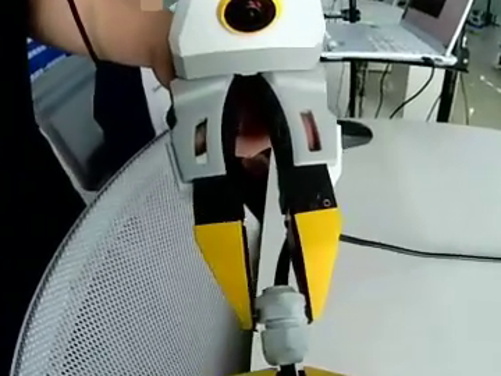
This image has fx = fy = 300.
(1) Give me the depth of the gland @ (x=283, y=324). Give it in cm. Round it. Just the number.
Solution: 11
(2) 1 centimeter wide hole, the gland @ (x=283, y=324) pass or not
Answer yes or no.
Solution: No
